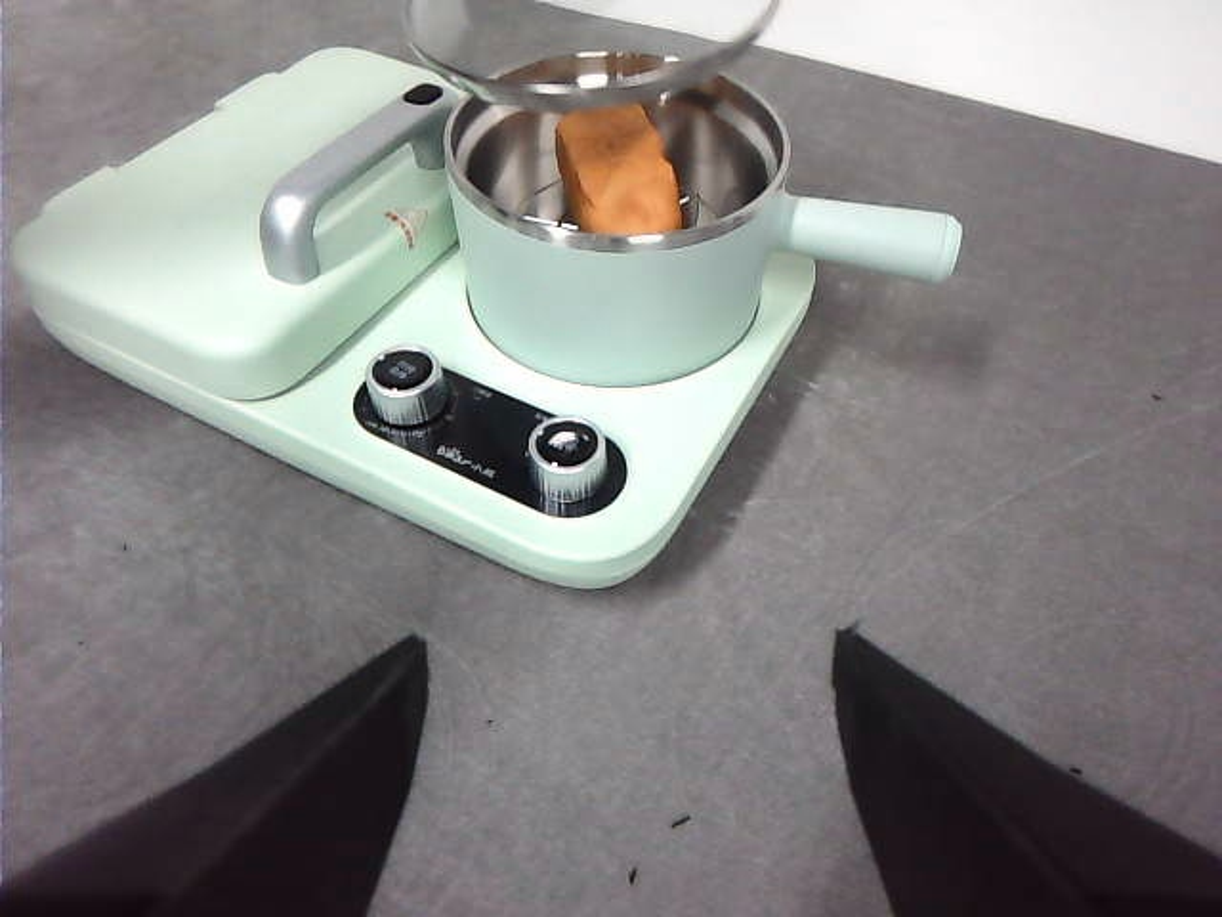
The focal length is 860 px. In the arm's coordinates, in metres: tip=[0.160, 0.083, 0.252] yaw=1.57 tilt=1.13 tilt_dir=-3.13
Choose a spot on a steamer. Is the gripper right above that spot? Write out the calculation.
Steamer: at (631, 268)
Going straight down, the gripper lands: below the image
Offset right in the image ≈ -0.001 m
Offset up in the image ≈ 0.237 m
Image right, in the arm's axes = (cos(yaw), sin(yaw)) = (cos(1.57), sin(1.57)) = (0.001, 1.000)
Image up, in the arm's axes = (-sin(yaw), cos(yaw)) = (-1.000, 0.001)
Move = offset right · image right + offset up · image up = -0.001 · (0.001, 1.000) + 0.237 · (-1.000, 0.001) = (-0.237, -0.001) m
Goal = tip + move = (0.160, 0.083) + (-0.237, -0.001) = (-0.077, 0.082) m
Length of the move = √((-0.237)² + (-0.001)²) = 0.237 m
Lined up (within 0.02 m)? 0.237 ≥ 0.02, so no
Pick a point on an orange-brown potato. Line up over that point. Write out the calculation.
Orange-brown potato: at (615, 170)
Going straight down, the gripper lands: below the image
Offset right in the image ≈ -0.008 m
Offset up in the image ≈ 0.295 m
Image right, in the arm's axes = (cos(yaw), sin(yaw)) = (cos(1.57), sin(1.57)) = (0.001, 1.000)
Image up, in the arm's axes = (-sin(yaw), cos(yaw)) = (-1.000, 0.001)
Move = offset right · image right + offset up · image up = -0.008 · (0.001, 1.000) + 0.295 · (-1.000, 0.001) = (-0.295, -0.008) m
Goal = tip + move = (0.160, 0.083) + (-0.295, -0.008) = (-0.135, 0.075) m
Length of the move = √((-0.295)² + (-0.008)²) = 0.295 m
Lined up before the move (within 0.02 m)? 0.295 ≥ 0.02, so no
